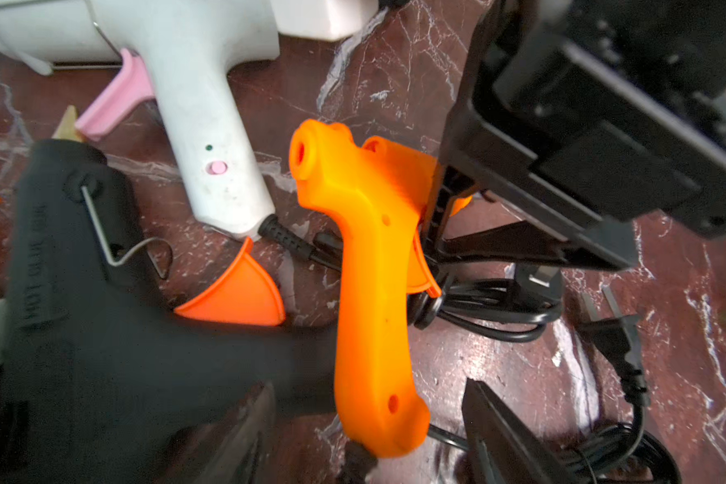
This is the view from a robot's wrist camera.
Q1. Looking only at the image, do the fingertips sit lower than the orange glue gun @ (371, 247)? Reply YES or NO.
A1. YES

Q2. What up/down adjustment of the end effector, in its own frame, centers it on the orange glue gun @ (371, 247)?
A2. 1.8 in up

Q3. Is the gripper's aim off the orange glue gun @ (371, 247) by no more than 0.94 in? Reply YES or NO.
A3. NO

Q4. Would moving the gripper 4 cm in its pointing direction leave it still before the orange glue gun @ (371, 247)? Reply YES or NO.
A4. NO

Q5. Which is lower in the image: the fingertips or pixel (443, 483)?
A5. pixel (443, 483)

